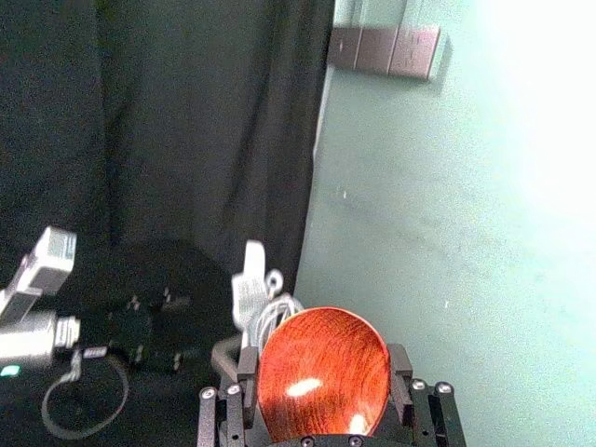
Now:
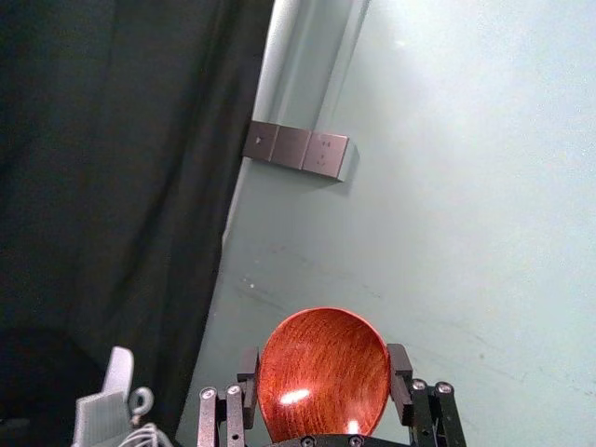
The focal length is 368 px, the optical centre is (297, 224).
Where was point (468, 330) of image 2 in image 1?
[574, 226]
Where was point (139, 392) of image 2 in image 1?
[272, 274]
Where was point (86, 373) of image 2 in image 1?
[213, 273]
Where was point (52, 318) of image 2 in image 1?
[179, 231]
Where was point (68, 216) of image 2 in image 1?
[179, 143]
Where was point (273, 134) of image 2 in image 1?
[356, 38]
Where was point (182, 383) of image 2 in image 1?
[289, 283]
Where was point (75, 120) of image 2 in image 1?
[172, 52]
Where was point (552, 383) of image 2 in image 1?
out of view
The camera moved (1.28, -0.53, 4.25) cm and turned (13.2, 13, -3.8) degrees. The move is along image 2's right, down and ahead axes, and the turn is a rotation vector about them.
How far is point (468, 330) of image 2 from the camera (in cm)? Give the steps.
Match in image 1: (574, 226)
Lens distortion: small
Corrected for the turn = (574, 226) rotated by (-13.2, -13, 3.8) degrees = (463, 321)
Disparity in y = 321 - 330 = -9 px, too small to triangulate
Depth by eye: about 62.7 cm
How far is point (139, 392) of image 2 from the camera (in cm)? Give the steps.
Match in image 1: (272, 274)
Lens distortion: small
Corrected for the turn = (272, 274) rotated by (-13.2, -13, 3.8) degrees = (174, 365)
Disparity in x = 174 - 139 = 35 px
Pixels from centre = 174 - 297 = -123 px
Depth = (focal length * move right - pixels from centre * move ahead) / disparity = (368 * 1.28 - (-123) * 4.25) / 35 = (471.04 - (-522.75)) / 35 = 993.79 / 35 = 28.4 cm
